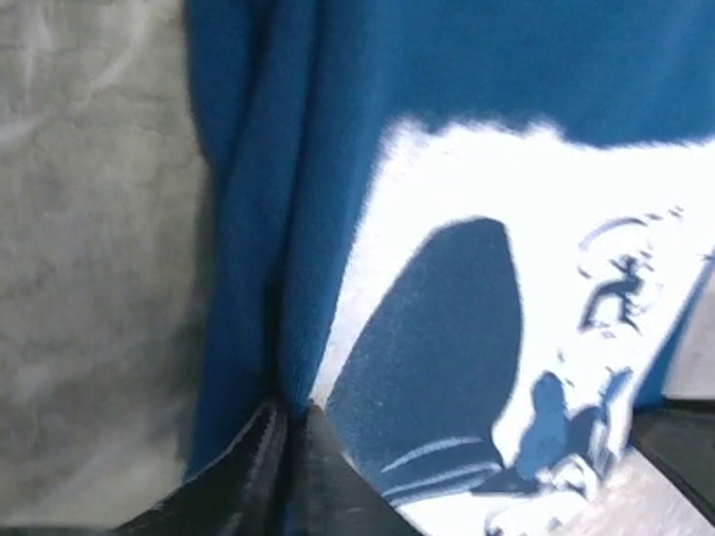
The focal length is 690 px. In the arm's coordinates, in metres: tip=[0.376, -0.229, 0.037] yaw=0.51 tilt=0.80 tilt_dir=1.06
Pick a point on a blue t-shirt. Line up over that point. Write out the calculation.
Blue t-shirt: pixel (493, 130)
Where the gripper would land: (241, 379)
Error right in the picture ≈ 0.054 m
Error up in the picture ≈ 0.054 m
Picture right, in the arm's axes = (cos(yaw), sin(yaw)) = (cos(0.51), sin(0.51)) = (0.873, 0.488)
Picture up, in the arm's axes = (-sin(yaw), cos(yaw)) = (-0.488, 0.873)
Move = error right · picture right + error up · picture up = 0.054 · (0.873, 0.488) + 0.054 · (-0.488, 0.873) = (0.021, 0.073) m
New position = tip + move = (0.376, -0.229) + (0.021, 0.073) = (0.397, -0.156) m
Length of the move = √(0.021² + 0.073²) = 0.076 m
Lined up to begin with (within 0.02 m)? 0.076 ≥ 0.02, so no
